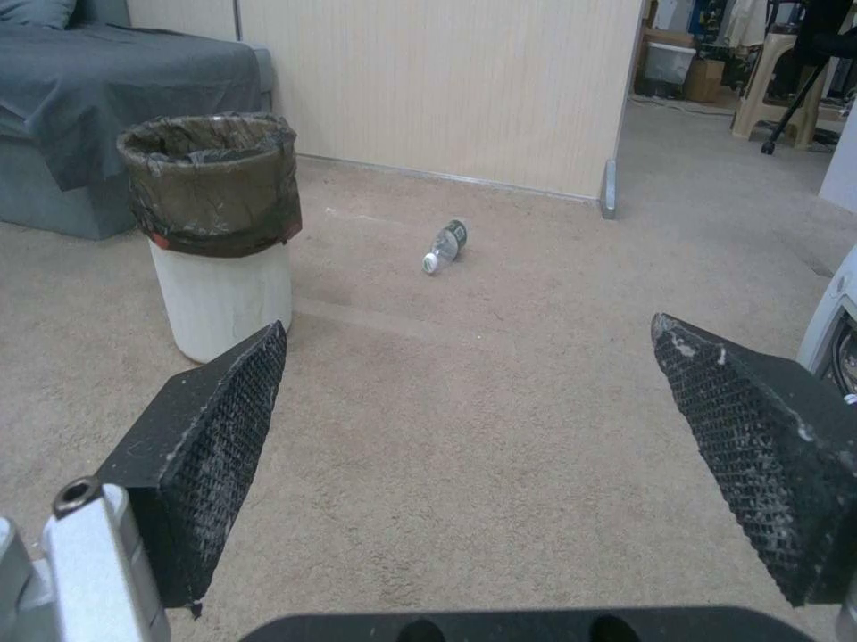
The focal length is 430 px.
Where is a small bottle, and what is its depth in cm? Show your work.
Location: (450, 239)
Edges: (426, 272), (462, 224)
Size in pixels = √((462 − 426)² + (272 − 224)²) = 60 px
Actual size ≈ 13.5 cm
Depth = focal length × actual size / size in pixels = 430 × 13.5 / 60 = 96.8 cm
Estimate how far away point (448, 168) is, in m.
1.504
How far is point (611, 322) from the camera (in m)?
0.833
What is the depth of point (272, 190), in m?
0.641
